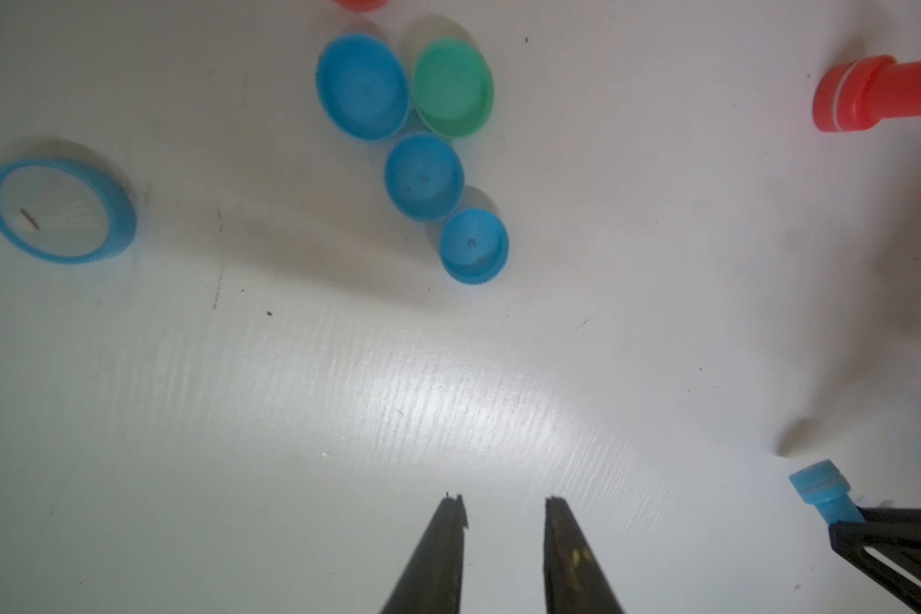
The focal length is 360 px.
### Wedging a spacer between the small round blue plastic cap located at <363, 86> and the red cap located at <867, 90>, should it be placed just right or left of the red cap located at <867, 90> in the image?
left

### If the camera had to dodge the red cap located at <867, 90>, which way should it dodge, right or left?
left

